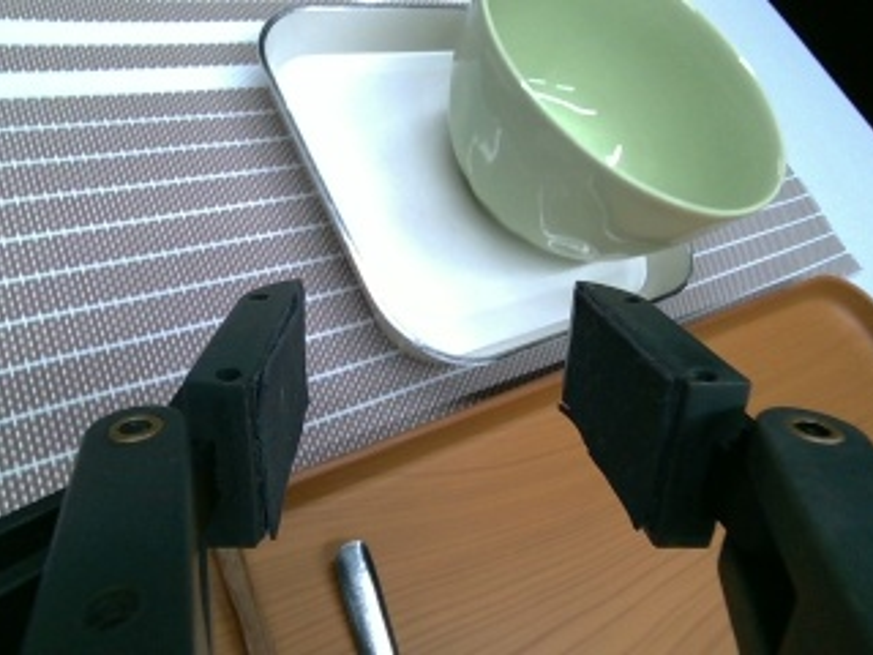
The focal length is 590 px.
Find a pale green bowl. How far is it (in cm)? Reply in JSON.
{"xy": [617, 143], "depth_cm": 25.8}
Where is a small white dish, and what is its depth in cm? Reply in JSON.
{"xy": [467, 293], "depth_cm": 21.0}
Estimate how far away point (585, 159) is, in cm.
16.3
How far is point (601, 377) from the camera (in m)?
0.10
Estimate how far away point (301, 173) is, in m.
0.21
